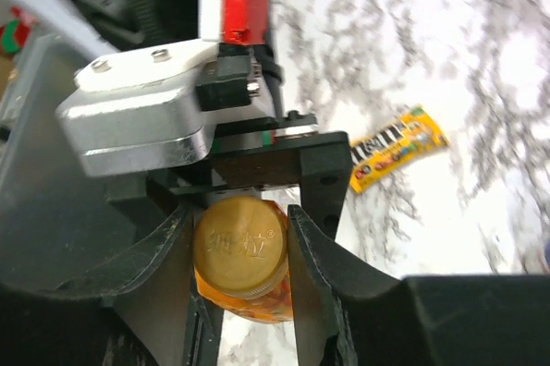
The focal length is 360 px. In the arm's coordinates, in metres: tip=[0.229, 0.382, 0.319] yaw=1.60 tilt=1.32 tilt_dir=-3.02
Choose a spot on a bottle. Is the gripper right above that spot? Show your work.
Bottle: at (240, 233)
Where the gripper would land: (241, 213)
Offset right in the image ~ 0.002 m
Offset up in the image ~ -0.010 m
Image right, in the arm's axes = (cos(yaw), sin(yaw)) = (cos(1.60), sin(1.60)) = (-0.029, 1.000)
Image up, in the arm's axes = (-sin(yaw), cos(yaw)) = (-1.000, -0.029)
Move = offset right * image right + offset up * image up = 0.002 * (-0.029, 1.000) + (-0.010) * (-1.000, -0.029) = (0.010, 0.002) m
New position = tip + move = (0.229, 0.382) + (0.010, 0.002) = (0.239, 0.384) m
Distance to move = sqrt(0.010**2 + 0.002**2) = 0.010 m
Lined up (within 0.02 m)? 0.010 < 0.02, so yes
